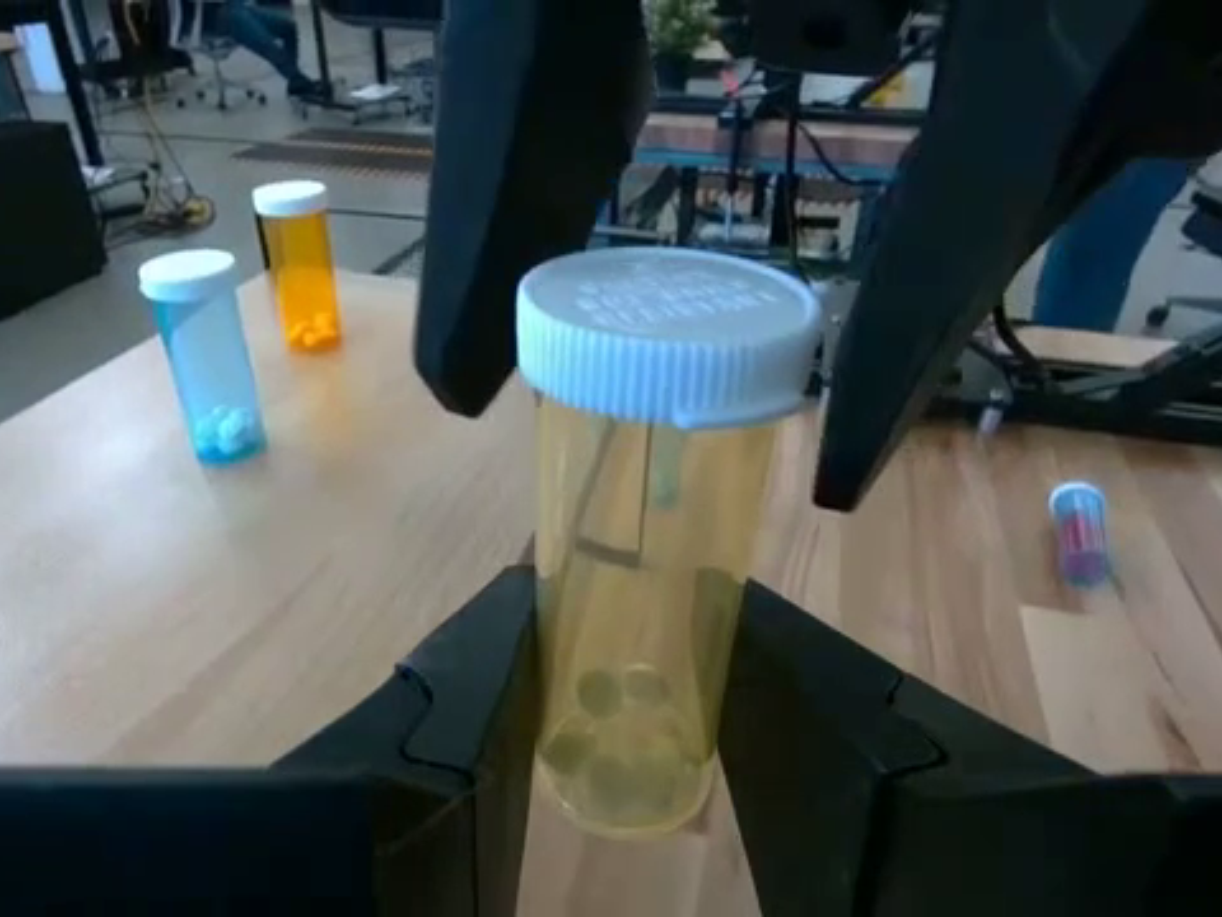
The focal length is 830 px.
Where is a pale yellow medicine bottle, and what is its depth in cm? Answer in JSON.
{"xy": [630, 599], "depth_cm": 8.3}
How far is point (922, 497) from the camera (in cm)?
49.5
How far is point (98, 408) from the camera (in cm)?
28.5
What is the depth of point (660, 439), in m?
0.073
